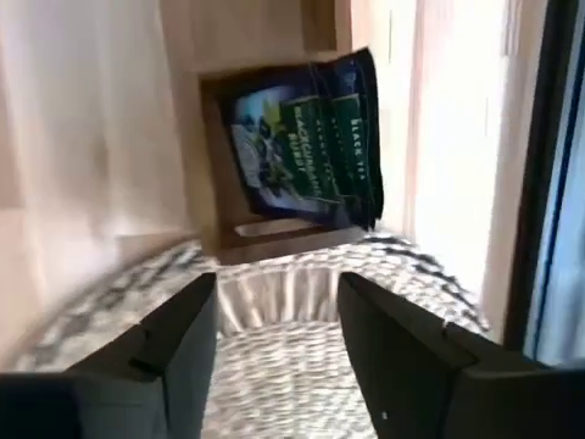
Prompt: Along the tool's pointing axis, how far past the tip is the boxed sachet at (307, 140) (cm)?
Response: 6.4 centimeters

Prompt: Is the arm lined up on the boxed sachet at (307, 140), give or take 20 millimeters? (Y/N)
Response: N

